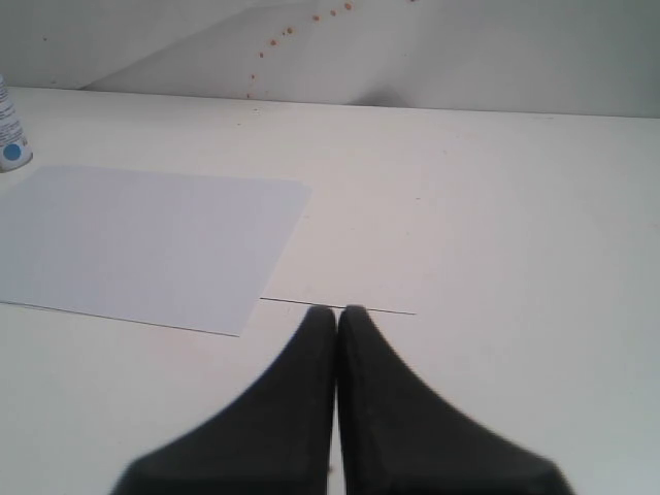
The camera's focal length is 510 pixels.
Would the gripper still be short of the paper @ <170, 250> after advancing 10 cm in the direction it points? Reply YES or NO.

YES

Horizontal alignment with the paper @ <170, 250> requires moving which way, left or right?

Left

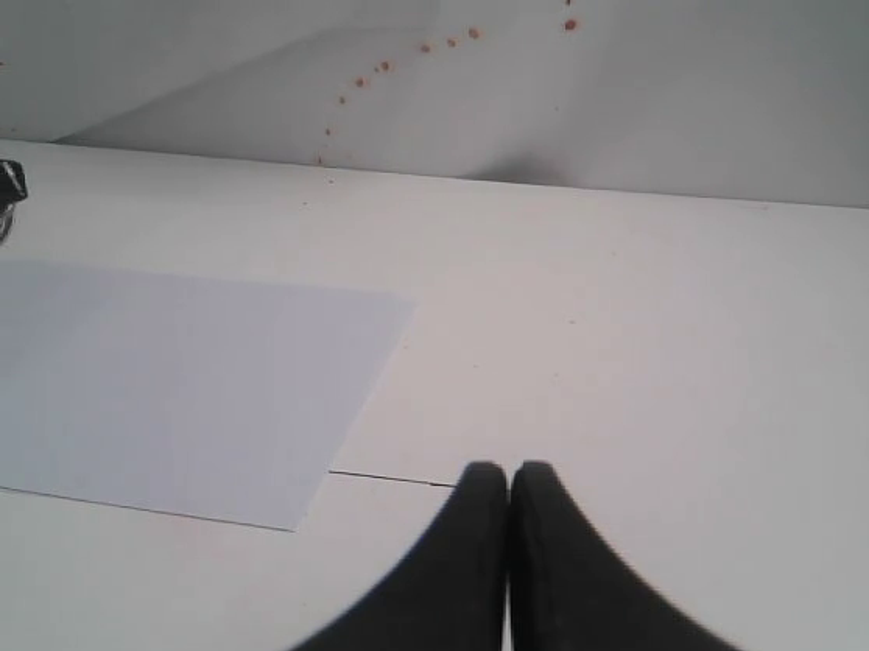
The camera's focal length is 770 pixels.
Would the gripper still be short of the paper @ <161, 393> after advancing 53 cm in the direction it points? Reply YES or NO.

NO

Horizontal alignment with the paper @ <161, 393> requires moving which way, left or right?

Left

